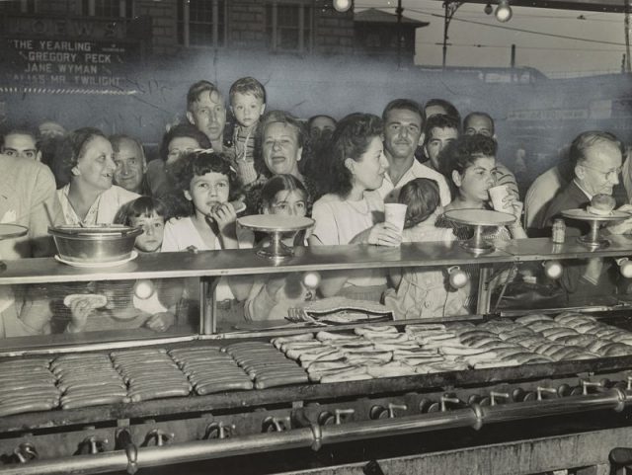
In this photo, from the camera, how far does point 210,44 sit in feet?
18.5

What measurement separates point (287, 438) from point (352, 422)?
374mm

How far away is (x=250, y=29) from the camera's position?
5703mm

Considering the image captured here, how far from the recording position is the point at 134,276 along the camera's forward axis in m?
4.11

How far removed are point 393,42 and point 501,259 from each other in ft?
7.45

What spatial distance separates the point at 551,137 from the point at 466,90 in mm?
1006

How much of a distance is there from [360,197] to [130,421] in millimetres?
2908

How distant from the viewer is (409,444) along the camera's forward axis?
4.02m

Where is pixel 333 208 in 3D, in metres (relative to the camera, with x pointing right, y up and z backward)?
(0.14, 0.24, -5.97)

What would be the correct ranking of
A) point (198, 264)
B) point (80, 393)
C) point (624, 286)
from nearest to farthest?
point (80, 393) < point (198, 264) < point (624, 286)

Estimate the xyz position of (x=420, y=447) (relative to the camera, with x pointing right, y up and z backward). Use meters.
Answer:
(0.58, -1.18, -4.02)

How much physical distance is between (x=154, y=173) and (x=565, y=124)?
387 cm

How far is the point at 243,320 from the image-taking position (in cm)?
526

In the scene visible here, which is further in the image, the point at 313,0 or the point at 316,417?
the point at 313,0

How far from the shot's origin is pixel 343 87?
602 cm

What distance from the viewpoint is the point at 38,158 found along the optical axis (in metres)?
5.24

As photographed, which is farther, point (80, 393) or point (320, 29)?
point (320, 29)

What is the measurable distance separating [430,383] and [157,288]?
6.82 feet

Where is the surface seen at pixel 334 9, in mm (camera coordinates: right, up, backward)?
(150, 1871, -5891)

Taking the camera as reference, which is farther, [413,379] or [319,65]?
[319,65]

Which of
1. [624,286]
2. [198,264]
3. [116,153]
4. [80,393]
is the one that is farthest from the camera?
[624,286]

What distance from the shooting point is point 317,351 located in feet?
14.6

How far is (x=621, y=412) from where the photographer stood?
15.1 ft
